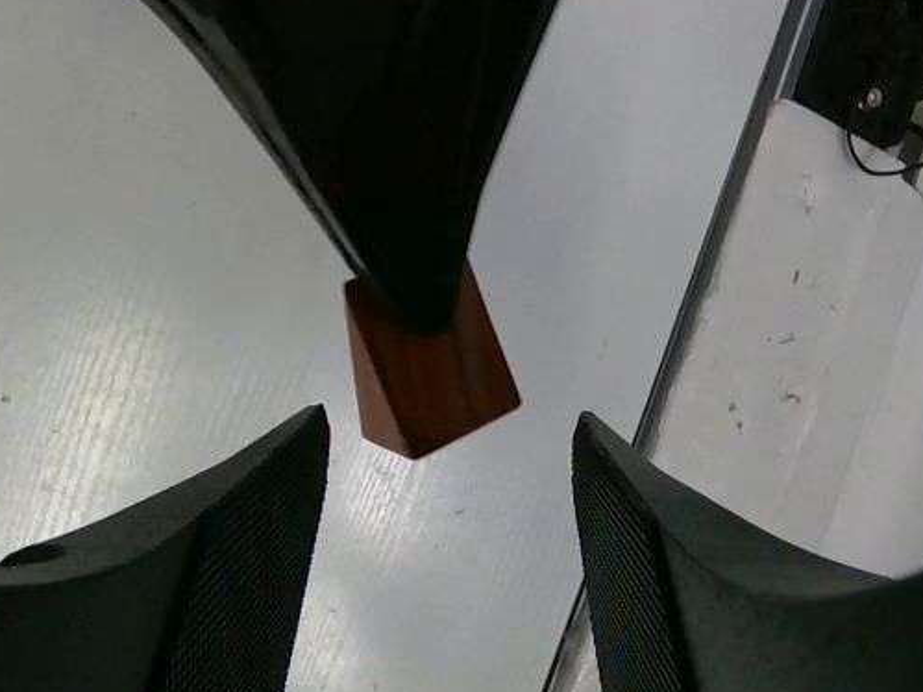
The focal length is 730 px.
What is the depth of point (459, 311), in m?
0.163
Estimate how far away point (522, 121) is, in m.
0.346
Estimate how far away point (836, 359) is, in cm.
40.7
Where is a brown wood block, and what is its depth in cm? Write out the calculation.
Pixel: (430, 387)
Edge pixels: (355, 373), (502, 351)
Size in pixels = √((502 − 355)² + (373 − 351)²) = 149 px
Actual size ≈ 3.4 cm
Depth = focal length × actual size ÷ size in pixels = 730 × 3.4 ÷ 149 = 16.7 cm
